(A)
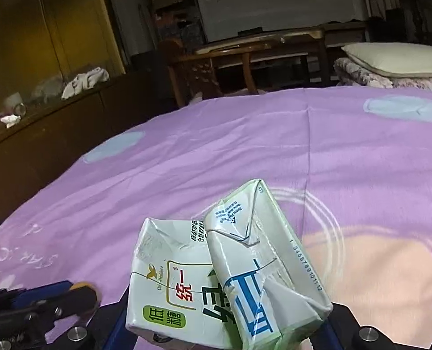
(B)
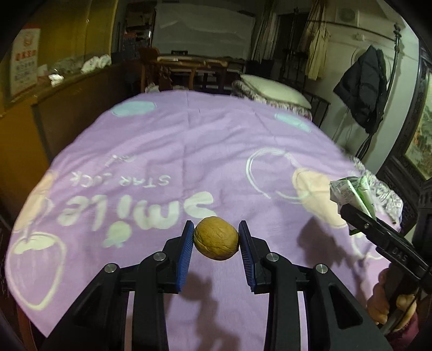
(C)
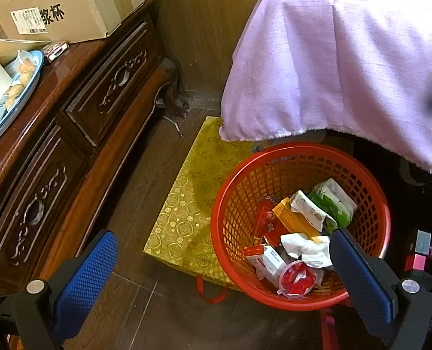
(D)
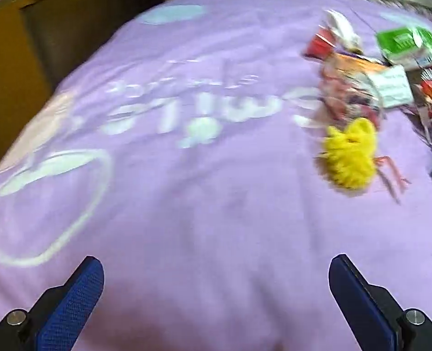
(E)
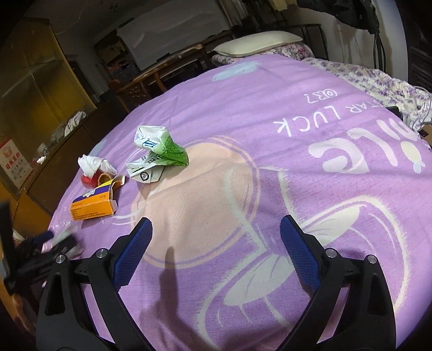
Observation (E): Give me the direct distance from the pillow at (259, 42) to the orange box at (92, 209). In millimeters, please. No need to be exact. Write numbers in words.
One thousand three hundred eighty-five millimetres.

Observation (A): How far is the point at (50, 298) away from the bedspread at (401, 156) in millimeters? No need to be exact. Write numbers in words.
Three hundred fifty-eight millimetres.

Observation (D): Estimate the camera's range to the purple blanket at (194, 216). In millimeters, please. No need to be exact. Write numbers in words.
Two hundred one millimetres.

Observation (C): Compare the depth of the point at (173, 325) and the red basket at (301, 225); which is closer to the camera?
The red basket at (301, 225).

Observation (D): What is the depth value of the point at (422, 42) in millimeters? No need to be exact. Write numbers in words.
Two hundred forty-two millimetres.

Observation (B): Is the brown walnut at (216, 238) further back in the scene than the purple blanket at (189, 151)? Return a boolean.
False

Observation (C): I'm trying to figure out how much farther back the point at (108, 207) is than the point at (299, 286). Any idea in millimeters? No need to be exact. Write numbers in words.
Four hundred ten millimetres.

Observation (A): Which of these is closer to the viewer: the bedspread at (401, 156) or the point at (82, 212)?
The bedspread at (401, 156).

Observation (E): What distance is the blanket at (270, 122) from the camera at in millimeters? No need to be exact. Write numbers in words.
One hundred ninety millimetres.

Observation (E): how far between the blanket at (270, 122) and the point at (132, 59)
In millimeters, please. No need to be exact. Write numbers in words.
Three thousand five hundred twenty-one millimetres.

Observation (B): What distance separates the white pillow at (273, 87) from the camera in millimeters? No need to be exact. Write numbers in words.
One thousand two hundred thirty-eight millimetres.

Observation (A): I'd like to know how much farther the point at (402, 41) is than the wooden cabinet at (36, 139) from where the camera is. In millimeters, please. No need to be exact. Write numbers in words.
One thousand three hundred sixty-five millimetres.

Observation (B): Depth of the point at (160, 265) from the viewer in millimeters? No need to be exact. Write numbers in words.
Seventy-one millimetres.

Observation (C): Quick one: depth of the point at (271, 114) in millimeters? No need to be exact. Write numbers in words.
Three hundred one millimetres.

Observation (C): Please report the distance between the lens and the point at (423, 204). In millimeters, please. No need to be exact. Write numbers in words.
Five hundred six millimetres.

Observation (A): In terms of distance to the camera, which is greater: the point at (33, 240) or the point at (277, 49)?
The point at (277, 49).

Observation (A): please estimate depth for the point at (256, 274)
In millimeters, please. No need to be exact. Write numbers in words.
Eighty-three millimetres.

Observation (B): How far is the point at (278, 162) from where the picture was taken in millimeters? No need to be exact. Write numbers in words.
Three hundred thirty-nine millimetres.

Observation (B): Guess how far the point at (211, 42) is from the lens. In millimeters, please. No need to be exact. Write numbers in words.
Two thousand two hundred ninety-four millimetres.

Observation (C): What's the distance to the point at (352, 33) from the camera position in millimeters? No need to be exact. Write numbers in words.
Two hundred five millimetres.

